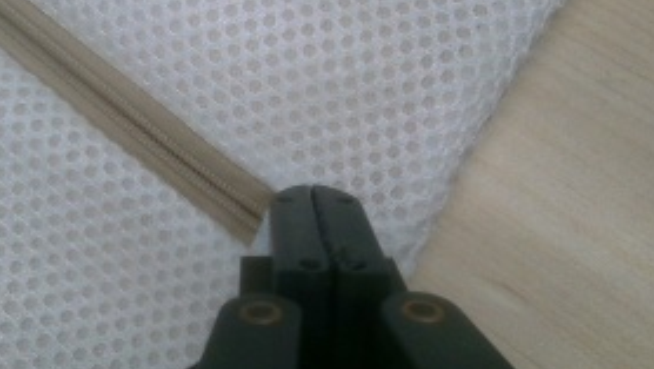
Find the depth of point (52, 186).
A) 3.8 inches B) 5.5 inches C) 2.6 inches
Answer: A
How far does point (412, 78) lie from the point of view of this shot?
A) 4.5 inches B) 2.1 inches
Answer: A
Tell me how far into the scene point (172, 125) sits, measured from the camera.
A) 3.9 inches B) 1.0 inches C) 2.0 inches
Answer: A
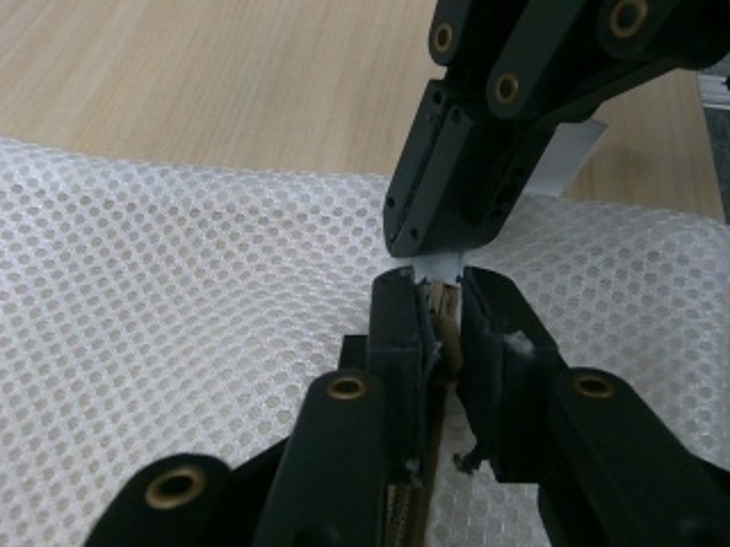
Find the depth of point (309, 245).
A) 2.3 inches B) 0.5 inches C) 4.9 inches D) 1.1 inches
Answer: C
How far does point (313, 338) lie from the point of view of this shot?
A) 38.2 inches B) 9.1 inches C) 4.5 inches D) 18.7 inches
Answer: C
Tell me how far into the scene point (222, 411) sits, measured from the camera.
A) 19.4 inches B) 4.2 inches C) 9.1 inches D) 2.0 inches
Answer: B
